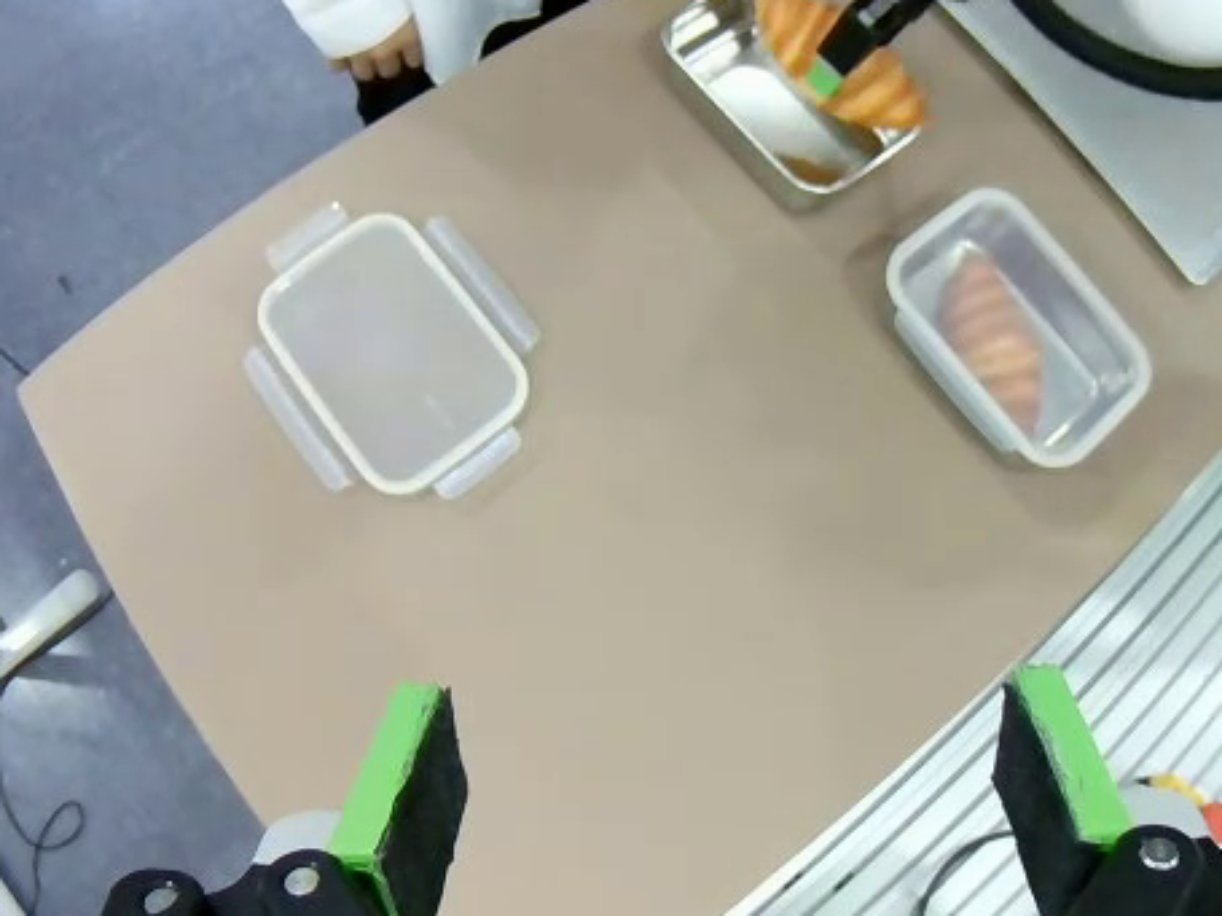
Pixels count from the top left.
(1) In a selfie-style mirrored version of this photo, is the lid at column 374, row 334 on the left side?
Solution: No
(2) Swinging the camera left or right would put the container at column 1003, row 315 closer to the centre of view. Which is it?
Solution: Right
